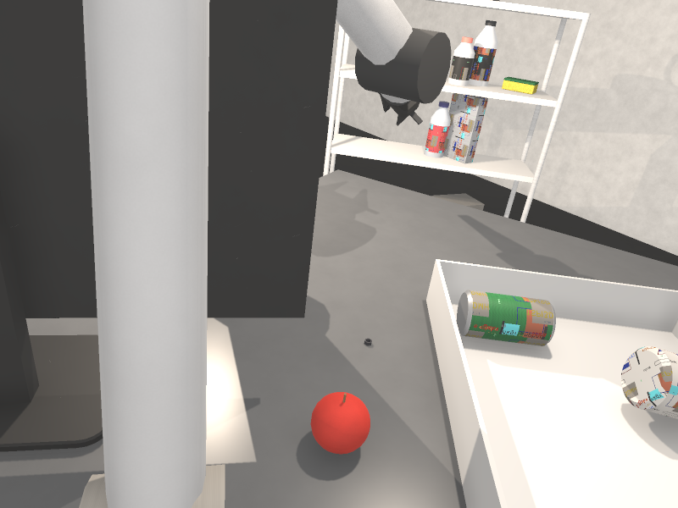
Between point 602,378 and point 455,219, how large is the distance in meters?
0.532

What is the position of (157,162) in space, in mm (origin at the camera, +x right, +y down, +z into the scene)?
(-70, -35, 192)

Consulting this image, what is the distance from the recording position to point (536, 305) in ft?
2.275

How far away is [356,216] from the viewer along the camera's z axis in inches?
42.55

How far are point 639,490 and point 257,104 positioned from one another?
0.537 metres

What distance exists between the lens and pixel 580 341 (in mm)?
743

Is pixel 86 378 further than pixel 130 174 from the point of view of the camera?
Yes

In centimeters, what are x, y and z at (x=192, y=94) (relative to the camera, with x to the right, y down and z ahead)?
(-5.8, -6.3, 19.6)

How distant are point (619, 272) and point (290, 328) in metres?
0.692

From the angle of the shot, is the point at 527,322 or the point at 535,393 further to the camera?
the point at 527,322

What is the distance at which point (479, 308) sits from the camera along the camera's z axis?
2.241 ft

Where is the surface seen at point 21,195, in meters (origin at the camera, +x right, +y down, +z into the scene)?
(-0.278, -0.052, 0.438)

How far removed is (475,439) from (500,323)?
243mm

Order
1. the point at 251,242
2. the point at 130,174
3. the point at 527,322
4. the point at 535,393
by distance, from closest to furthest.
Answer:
the point at 130,174, the point at 251,242, the point at 535,393, the point at 527,322

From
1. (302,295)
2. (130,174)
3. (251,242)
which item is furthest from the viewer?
(302,295)

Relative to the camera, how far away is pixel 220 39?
0.407m

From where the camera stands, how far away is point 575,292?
0.777 m

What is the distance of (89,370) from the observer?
0.560 meters

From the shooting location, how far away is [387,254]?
93.4 cm

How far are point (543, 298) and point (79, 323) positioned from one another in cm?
67.3

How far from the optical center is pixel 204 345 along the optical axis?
0.766 feet

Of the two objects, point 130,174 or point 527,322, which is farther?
point 527,322

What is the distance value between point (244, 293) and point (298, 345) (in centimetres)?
16.6
